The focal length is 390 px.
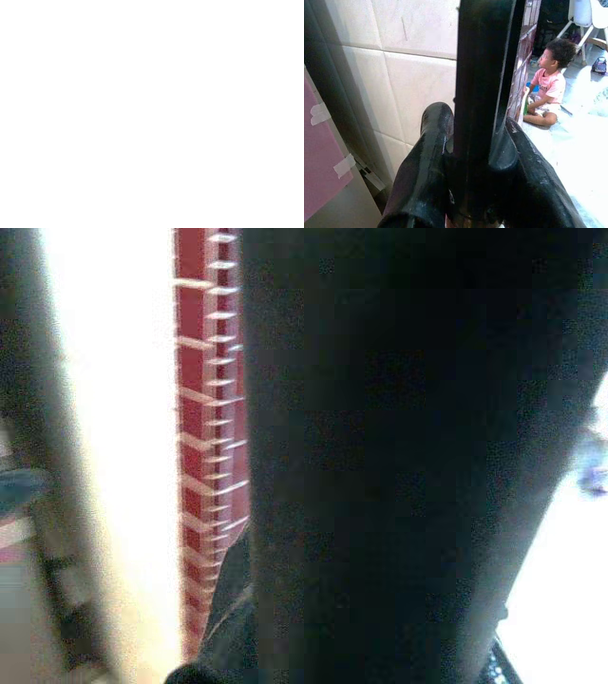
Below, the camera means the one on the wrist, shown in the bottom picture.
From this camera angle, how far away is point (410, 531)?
0.218 feet

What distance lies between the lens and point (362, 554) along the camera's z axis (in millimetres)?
69

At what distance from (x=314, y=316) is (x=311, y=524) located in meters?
0.036

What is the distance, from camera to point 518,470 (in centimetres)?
6.4

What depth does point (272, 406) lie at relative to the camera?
67mm

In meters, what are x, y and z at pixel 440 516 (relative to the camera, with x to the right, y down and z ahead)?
(0.023, 0.011, 0.065)

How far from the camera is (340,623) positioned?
0.244ft

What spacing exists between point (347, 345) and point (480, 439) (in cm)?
2.6

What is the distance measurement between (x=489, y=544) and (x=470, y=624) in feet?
0.062

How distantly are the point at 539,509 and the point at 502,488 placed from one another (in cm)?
1.2

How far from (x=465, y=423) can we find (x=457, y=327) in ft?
0.048

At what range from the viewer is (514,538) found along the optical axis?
70 millimetres

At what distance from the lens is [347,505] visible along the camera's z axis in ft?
0.219

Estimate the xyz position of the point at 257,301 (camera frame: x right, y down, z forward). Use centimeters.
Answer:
(-0.8, -2.4, 6.3)

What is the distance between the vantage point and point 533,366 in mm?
58

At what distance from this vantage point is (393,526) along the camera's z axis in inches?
2.62

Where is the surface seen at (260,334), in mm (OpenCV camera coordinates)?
(-7, -19, 64)

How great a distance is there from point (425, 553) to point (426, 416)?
25 millimetres
